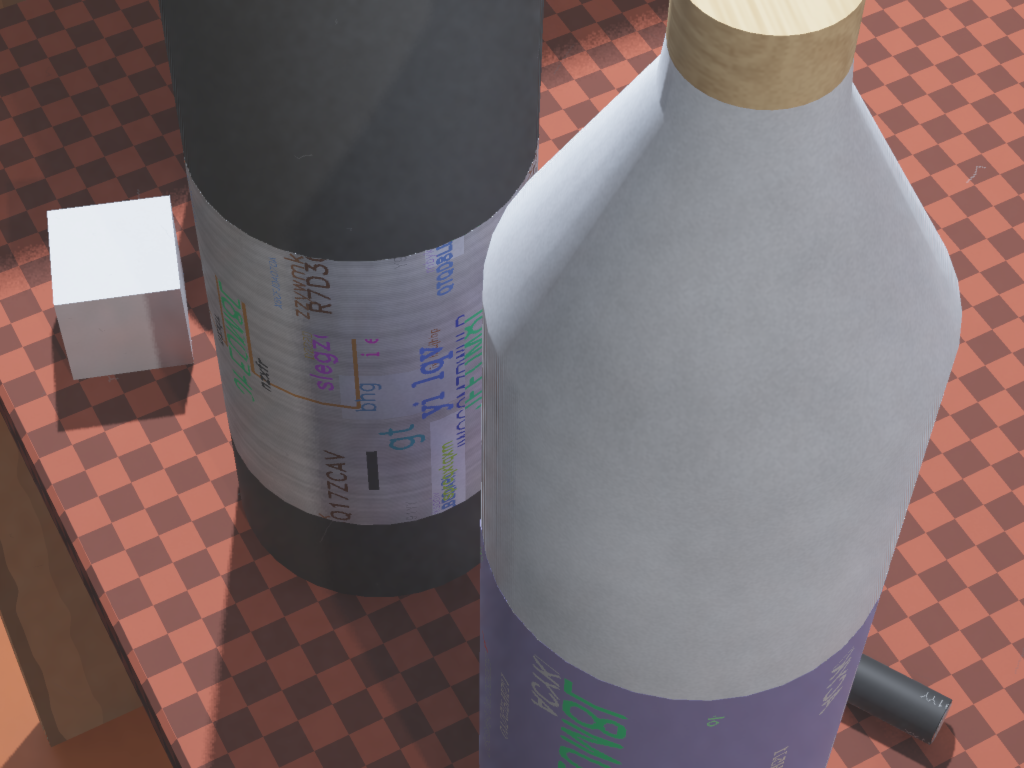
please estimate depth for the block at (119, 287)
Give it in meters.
Approx. 0.623 m.
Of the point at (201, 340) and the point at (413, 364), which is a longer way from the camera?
The point at (201, 340).
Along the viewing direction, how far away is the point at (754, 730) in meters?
Approx. 0.429 m.
